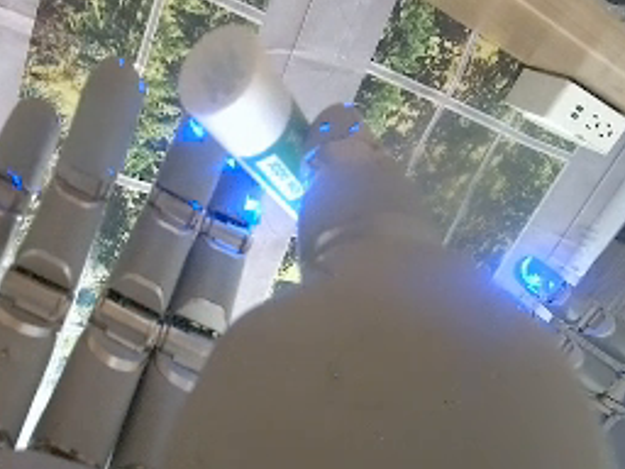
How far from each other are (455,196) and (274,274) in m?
0.27

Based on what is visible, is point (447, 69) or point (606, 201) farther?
point (606, 201)

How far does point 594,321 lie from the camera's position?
36.9 cm

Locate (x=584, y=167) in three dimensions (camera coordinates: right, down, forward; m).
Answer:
(0.355, -0.075, 0.946)

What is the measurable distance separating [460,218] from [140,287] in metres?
0.81

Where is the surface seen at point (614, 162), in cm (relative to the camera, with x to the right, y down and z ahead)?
(38.3, -7.8, 93.1)

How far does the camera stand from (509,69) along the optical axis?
82.6cm

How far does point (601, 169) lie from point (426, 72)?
323 millimetres

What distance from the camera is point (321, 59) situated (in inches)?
26.87

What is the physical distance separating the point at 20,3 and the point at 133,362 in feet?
1.67

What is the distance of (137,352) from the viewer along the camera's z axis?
111 millimetres

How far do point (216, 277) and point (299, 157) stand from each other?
3.0cm

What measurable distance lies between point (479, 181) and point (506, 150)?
48mm

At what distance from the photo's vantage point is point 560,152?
3.057 ft

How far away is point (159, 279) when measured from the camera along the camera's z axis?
0.12m

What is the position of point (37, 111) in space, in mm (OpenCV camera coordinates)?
(-61, -27, 115)

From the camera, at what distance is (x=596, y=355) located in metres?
0.36

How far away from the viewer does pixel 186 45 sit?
59.4 cm

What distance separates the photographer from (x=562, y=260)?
97.7 cm

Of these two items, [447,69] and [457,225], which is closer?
[447,69]
